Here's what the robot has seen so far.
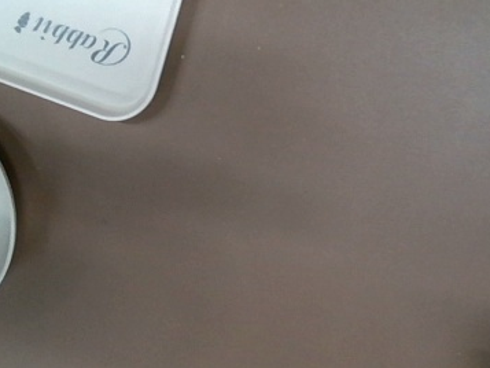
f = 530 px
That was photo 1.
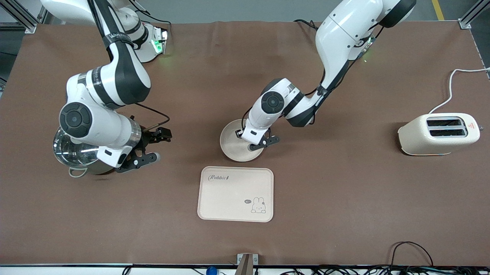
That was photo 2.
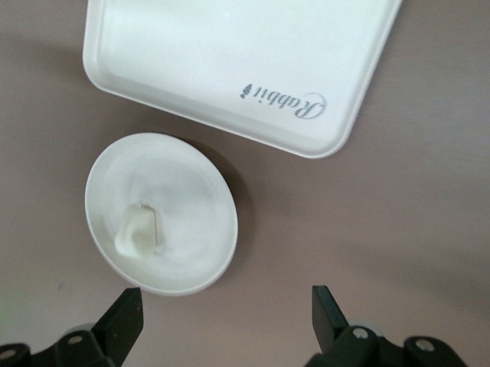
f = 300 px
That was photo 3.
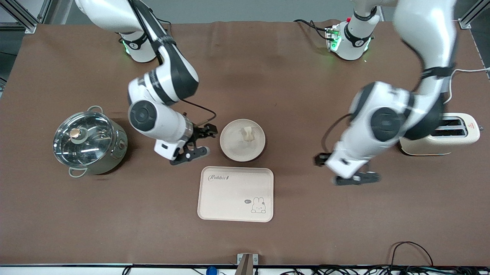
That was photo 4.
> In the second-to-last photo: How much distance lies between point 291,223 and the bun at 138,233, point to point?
Best guess: 18.0 centimetres.
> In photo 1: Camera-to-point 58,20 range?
Approximately 38.4 centimetres.
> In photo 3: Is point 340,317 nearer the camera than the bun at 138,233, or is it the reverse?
Going with point 340,317.
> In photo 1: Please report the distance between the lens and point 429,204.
I'd say 37.9 centimetres.
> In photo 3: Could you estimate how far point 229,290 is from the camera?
37.5 centimetres, roughly.
